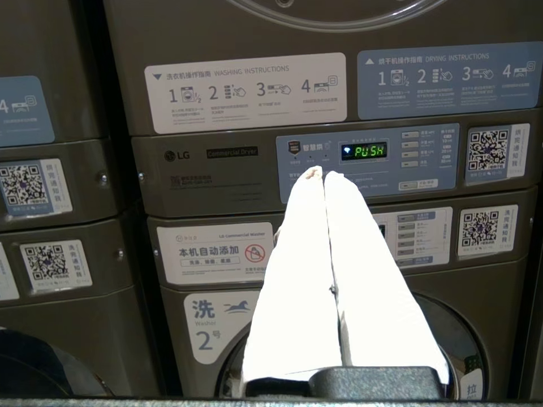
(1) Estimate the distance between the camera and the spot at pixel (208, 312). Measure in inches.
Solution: 25.3 inches
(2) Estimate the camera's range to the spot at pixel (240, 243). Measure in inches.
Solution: 23.6 inches
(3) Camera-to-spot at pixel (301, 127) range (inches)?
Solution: 21.2 inches
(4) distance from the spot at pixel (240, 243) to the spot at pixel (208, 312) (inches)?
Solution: 5.7 inches
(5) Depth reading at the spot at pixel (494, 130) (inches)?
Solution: 21.7 inches
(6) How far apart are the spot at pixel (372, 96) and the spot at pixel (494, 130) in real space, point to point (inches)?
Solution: 8.0 inches
